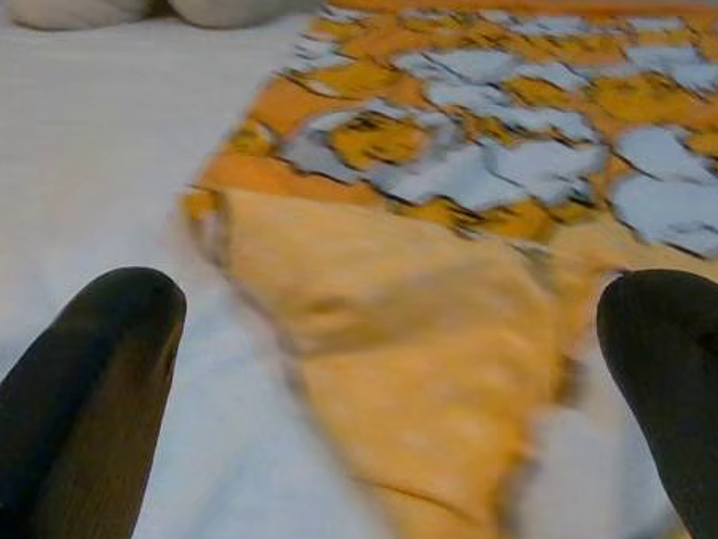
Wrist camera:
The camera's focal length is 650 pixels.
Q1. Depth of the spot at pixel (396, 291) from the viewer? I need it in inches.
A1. 14.3 in

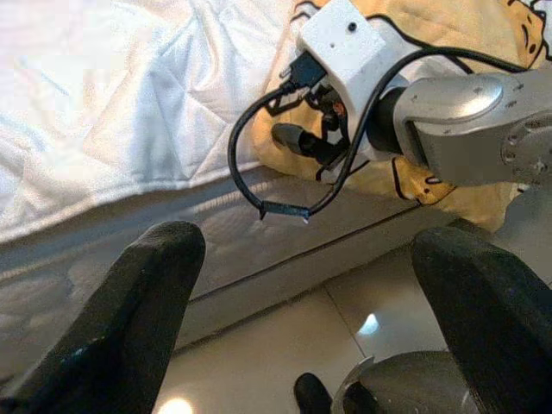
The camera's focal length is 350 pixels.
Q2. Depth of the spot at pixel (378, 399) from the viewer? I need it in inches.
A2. 15.4 in

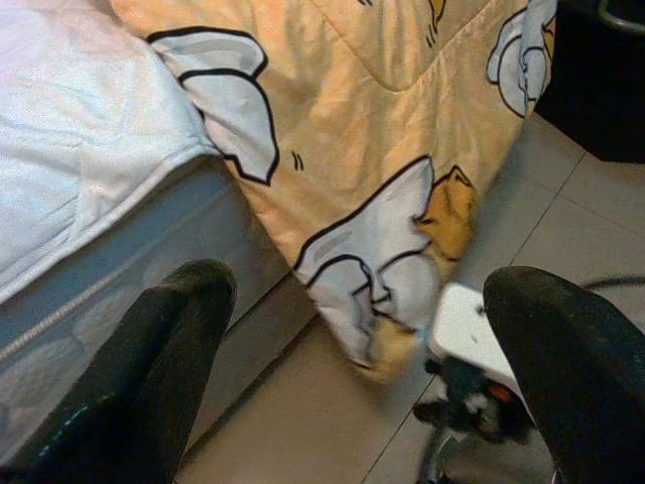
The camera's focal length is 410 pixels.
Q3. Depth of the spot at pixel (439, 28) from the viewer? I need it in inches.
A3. 20.8 in

